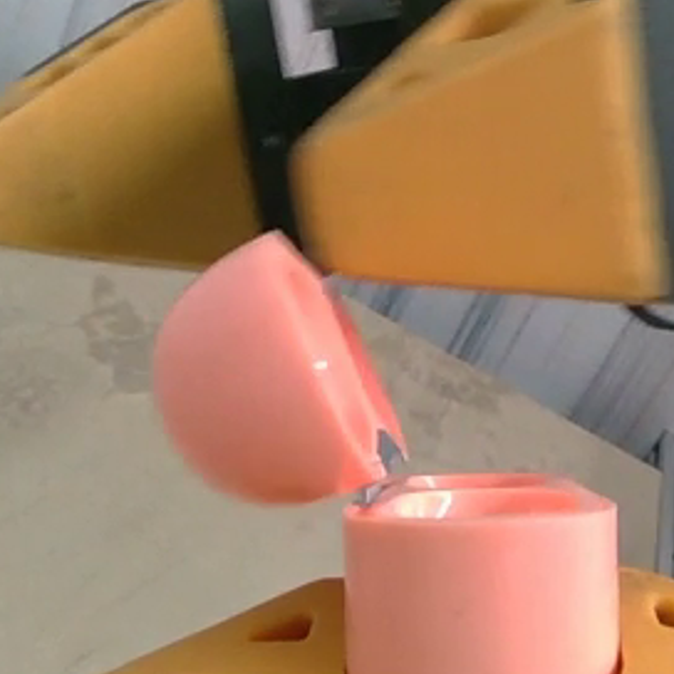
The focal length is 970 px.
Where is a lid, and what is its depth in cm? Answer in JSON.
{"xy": [273, 405], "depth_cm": 6.9}
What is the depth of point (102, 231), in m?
0.170
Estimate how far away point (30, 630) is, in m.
0.367
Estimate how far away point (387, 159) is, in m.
0.102
